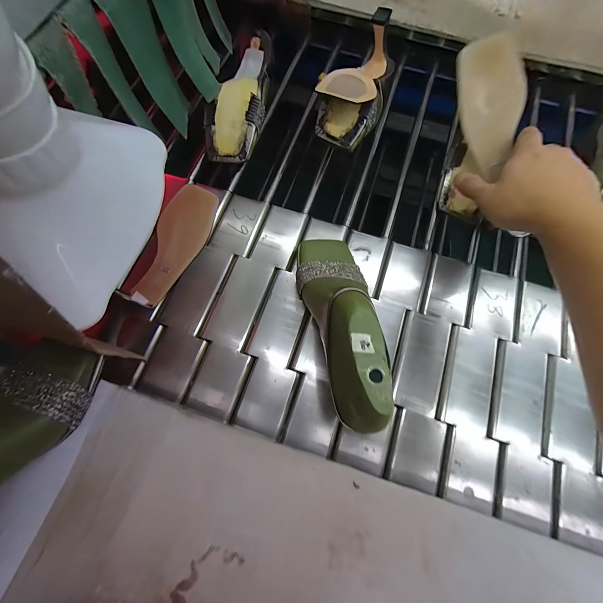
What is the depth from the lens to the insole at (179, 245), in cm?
38.2
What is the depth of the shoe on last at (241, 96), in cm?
42.6
